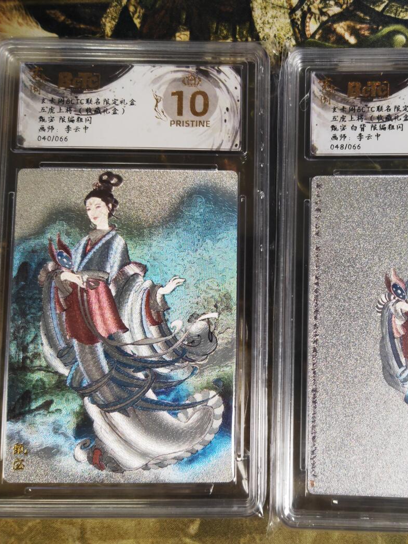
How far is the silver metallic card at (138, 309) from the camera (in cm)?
16.0
